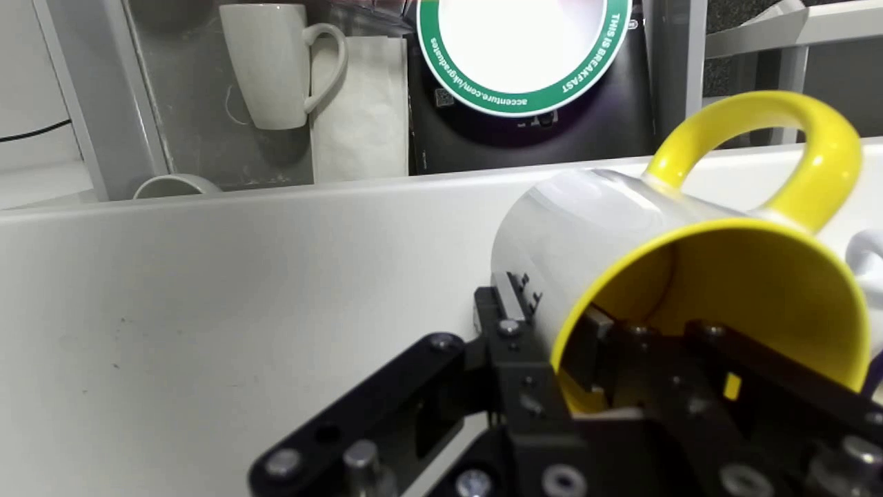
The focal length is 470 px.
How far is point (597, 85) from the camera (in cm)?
40.8
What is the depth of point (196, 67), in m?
0.472
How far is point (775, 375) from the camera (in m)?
0.105
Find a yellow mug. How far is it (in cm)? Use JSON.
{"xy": [611, 242], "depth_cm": 12.2}
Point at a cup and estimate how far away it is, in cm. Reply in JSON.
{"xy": [268, 35], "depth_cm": 39.1}
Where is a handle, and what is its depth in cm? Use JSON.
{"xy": [810, 195], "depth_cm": 12.2}
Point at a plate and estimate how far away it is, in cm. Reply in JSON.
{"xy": [519, 54], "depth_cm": 38.3}
